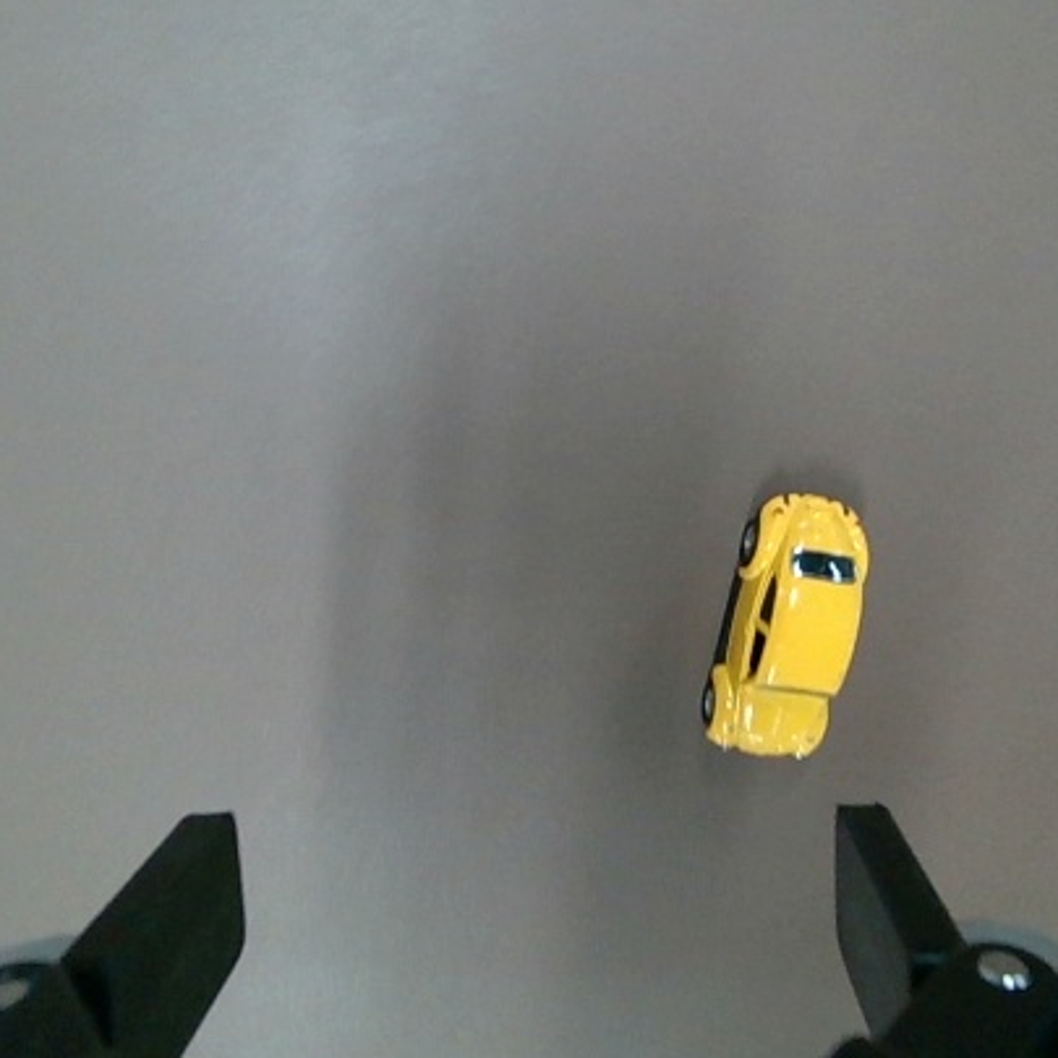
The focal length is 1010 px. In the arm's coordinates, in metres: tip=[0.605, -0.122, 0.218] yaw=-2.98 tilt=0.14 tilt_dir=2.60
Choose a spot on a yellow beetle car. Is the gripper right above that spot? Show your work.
Yellow beetle car: at (803, 555)
Where the gripper would land: (509, 490)
Error right in the picture ≈ 0.107 m
Error up in the picture ≈ -0.022 m
Picture right, in the arm's axes = (cos(yaw), sin(yaw)) = (cos(-2.98), sin(-2.98)) = (-0.987, -0.161)
Picture up, in the arm's axes = (-sin(yaw), cos(yaw)) = (0.161, -0.987)
Move = error right * picture right + error up * picture up = 0.107 * (-0.987, -0.161) + (-0.022) * (0.161, -0.987) = (-0.109, 0.004) m
New position = tip + move = (0.605, -0.122) + (-0.109, 0.004) = (0.496, -0.118) m
Distance to move = sqrt((-0.109)^2 + 0.004^2) = 0.109 m
Lined up (within 0.02 m)? 0.109 >= 0.02, so no
